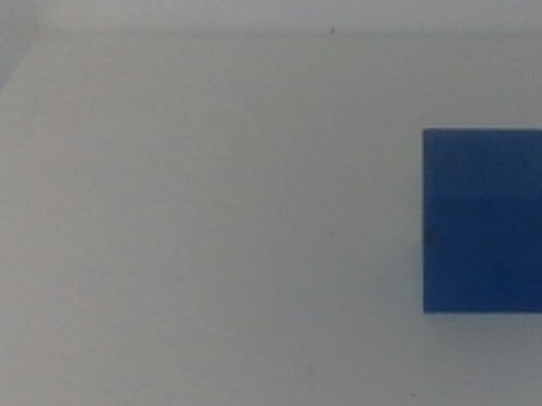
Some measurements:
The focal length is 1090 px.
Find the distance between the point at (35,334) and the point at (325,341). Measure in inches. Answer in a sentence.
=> The direct distance between the point at (35,334) and the point at (325,341) works out to 4.1in.
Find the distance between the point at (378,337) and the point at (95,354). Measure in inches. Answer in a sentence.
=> The direct distance between the point at (378,337) and the point at (95,354) works out to 3.9in.
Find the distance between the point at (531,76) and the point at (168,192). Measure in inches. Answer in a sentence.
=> The direct distance between the point at (531,76) and the point at (168,192) works out to 8.3in.
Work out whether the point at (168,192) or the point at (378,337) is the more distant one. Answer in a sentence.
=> Between the point at (378,337) and the point at (168,192), the one that lies farther from the camera is the point at (168,192).
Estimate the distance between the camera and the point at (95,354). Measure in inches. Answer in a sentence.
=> The camera's distance to the point at (95,354) comes out to 15.4in.
